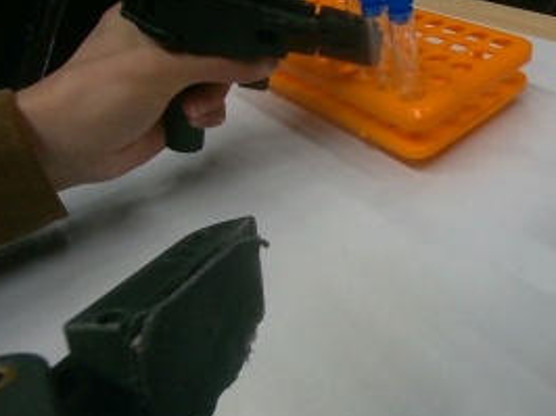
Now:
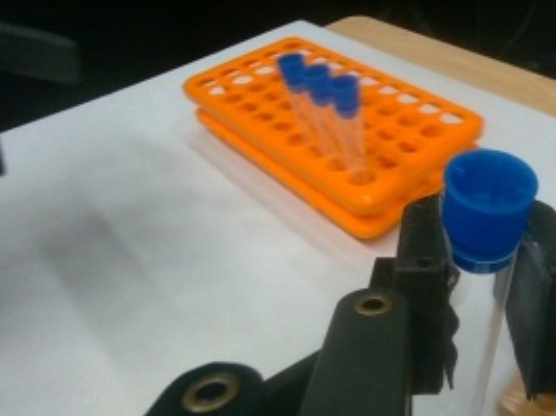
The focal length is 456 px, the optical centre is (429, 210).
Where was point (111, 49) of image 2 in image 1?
hidden
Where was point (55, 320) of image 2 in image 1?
[118, 243]
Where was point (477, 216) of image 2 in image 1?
moved
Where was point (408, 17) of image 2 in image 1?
hidden
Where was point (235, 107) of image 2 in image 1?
hidden
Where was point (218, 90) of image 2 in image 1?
hidden
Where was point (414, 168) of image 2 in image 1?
[465, 85]
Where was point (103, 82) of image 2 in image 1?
hidden
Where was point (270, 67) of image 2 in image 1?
hidden
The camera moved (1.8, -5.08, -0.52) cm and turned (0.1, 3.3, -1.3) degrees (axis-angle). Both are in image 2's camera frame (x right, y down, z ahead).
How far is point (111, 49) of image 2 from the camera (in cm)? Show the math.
In image 1: hidden, so can't triangulate
Estimated depth ~ 91.3 cm
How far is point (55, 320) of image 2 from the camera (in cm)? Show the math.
In image 1: (118, 243)
Lens distortion: small
Without the rotation = (118, 243) rotated by (-0.1, -3.3, 1.3) degrees = (77, 238)
Disparity in y = 238 - 320 = -82 px
Pixels from centre = 238 - 210 = 28 px
Depth = (focal length * move down - pixels from centre * move ahead) / disparity = (456 * (-5.08) - 28 * (-0.52)) / (-82) = (-2316.48 - (-14.56)) / (-82) = -2301.92 / (-82) = 28.1 cm
